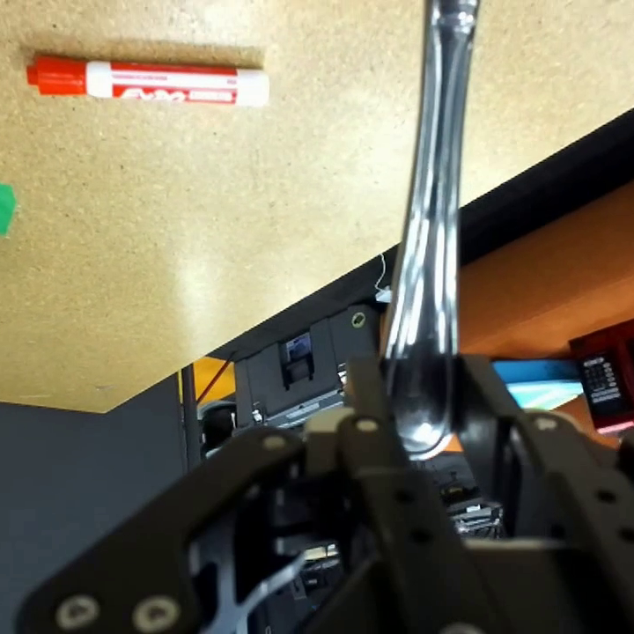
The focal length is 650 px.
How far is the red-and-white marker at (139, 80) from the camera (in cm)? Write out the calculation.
Real size ≈ 12.6 cm
Endpoints: (27, 74), (269, 88)
Apparent size = √((269 - 27)² + (88 - 74)²) = 242 px
Depth = focal length · real size / apparent size = 650 · 12.6 / 242 = 33.8 cm
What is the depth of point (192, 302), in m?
0.628
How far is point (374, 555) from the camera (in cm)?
8.9
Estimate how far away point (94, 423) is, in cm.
88.9
